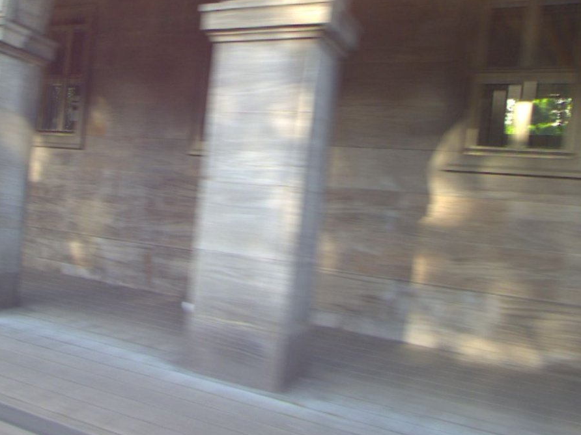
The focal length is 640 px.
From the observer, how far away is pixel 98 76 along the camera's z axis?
10.4 metres

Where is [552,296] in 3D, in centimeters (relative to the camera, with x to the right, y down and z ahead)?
(290, 88, 801)

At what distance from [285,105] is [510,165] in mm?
3771

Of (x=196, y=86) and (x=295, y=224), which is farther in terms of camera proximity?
(x=196, y=86)

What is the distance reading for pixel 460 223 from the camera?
27.5 ft

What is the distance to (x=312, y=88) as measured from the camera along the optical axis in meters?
5.44

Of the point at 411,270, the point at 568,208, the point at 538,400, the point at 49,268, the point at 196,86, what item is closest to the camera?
the point at 538,400

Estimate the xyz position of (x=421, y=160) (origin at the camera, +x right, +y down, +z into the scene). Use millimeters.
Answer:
(1591, -683, 8582)

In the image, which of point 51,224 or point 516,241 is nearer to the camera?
point 516,241

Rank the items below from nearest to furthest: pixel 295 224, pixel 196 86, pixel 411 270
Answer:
1. pixel 295 224
2. pixel 411 270
3. pixel 196 86

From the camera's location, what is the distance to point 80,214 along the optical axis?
10.4 m

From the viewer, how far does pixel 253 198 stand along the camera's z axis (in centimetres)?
555

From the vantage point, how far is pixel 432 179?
8.50 meters

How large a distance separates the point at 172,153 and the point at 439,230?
13.2 ft

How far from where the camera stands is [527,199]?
8.15 m

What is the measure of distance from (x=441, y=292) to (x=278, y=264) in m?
3.56

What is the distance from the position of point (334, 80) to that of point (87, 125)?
230 inches

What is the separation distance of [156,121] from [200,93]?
0.84m

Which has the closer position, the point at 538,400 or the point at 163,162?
the point at 538,400

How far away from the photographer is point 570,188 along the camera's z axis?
801 cm

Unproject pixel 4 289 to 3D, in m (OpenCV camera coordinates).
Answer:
(-3.30, 0.81, 7.00)

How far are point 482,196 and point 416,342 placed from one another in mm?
1897

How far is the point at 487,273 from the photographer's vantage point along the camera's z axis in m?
8.23
